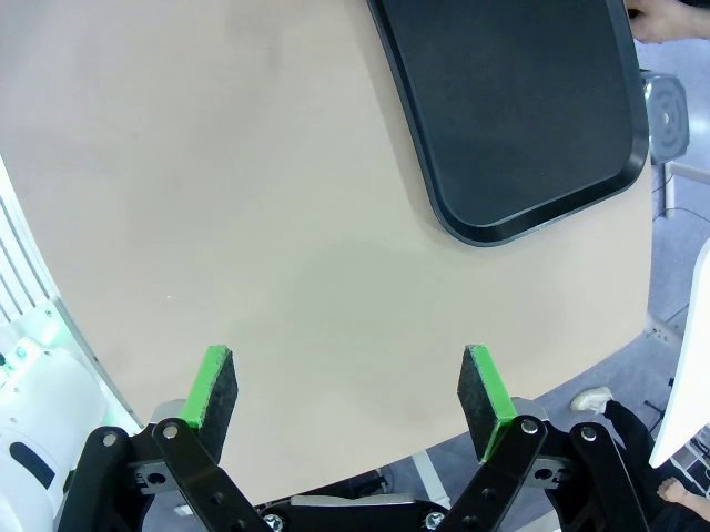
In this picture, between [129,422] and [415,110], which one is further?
[129,422]

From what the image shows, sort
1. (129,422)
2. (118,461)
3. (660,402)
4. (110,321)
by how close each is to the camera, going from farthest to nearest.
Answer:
(660,402) > (129,422) > (110,321) > (118,461)

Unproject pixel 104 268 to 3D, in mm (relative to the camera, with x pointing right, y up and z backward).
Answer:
(-203, 6, -279)

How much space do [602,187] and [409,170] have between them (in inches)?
8.14

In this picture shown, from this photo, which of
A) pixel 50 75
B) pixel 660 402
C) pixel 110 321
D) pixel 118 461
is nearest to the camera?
pixel 118 461

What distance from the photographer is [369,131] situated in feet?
0.937

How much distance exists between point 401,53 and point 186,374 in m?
0.318

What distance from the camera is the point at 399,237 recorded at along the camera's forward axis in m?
0.322

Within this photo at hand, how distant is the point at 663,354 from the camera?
187.4 centimetres

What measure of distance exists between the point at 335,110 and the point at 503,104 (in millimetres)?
139

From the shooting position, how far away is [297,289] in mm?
321

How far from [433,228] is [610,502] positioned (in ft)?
0.906

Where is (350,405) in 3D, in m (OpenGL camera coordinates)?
(-0.006, -0.126, -0.377)

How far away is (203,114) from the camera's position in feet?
0.838

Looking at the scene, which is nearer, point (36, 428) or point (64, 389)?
point (36, 428)

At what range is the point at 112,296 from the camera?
28.8cm

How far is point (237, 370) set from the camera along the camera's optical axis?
0.336 metres

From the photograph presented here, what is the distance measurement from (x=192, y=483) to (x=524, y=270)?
0.354 meters

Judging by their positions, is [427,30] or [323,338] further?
[323,338]

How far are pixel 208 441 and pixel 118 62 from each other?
273mm

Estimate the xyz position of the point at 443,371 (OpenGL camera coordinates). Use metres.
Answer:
(0.087, -0.096, -0.386)

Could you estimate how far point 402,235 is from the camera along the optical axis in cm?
32.3

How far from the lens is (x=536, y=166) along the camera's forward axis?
32.1 centimetres
